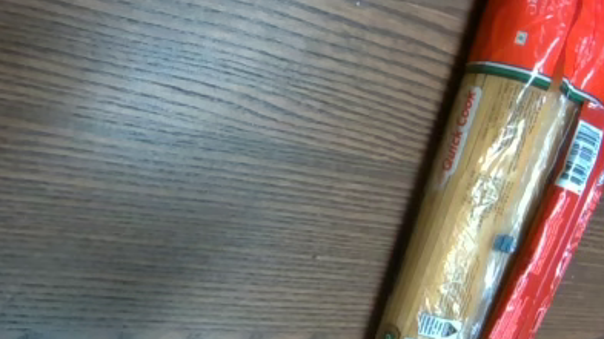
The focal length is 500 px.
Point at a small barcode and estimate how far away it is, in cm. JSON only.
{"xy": [580, 163], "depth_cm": 23.3}
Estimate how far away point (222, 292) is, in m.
0.228
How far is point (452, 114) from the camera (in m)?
0.240
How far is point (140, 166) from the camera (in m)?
0.203
